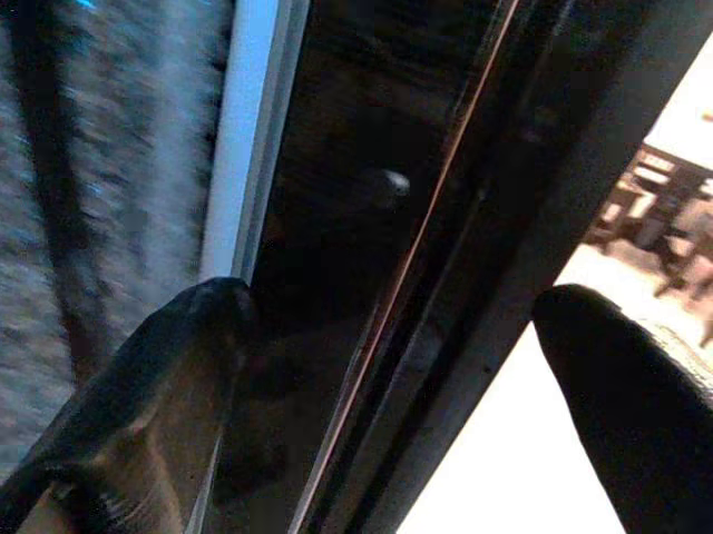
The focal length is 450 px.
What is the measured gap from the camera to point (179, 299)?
0.259 feet

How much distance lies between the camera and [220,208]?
99mm

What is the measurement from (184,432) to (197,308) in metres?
0.020

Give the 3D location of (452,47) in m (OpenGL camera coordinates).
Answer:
(0.016, 0.036, -0.075)

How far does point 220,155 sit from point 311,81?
0.090 feet

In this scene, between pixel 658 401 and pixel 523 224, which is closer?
pixel 658 401

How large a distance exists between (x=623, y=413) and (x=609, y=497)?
1.4 cm

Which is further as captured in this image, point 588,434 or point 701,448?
point 588,434

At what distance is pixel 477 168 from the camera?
85 millimetres

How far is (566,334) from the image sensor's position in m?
0.089

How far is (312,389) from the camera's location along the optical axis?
0.374 ft

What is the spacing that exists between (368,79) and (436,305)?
0.051m

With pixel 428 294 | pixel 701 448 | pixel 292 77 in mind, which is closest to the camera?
pixel 701 448

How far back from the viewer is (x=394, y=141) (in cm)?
8.2

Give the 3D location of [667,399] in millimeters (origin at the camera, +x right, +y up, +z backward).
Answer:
(45, -20, -64)

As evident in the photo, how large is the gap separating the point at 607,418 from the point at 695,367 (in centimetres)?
1.7

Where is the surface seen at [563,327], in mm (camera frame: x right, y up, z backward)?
(42, -13, -90)

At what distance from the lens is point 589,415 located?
0.079 meters

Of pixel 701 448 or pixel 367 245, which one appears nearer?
pixel 701 448

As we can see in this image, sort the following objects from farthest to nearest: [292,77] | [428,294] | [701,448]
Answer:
[428,294]
[292,77]
[701,448]

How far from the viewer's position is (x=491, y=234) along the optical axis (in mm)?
93

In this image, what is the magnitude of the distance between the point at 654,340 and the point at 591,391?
1.6 cm

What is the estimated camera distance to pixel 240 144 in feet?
0.298
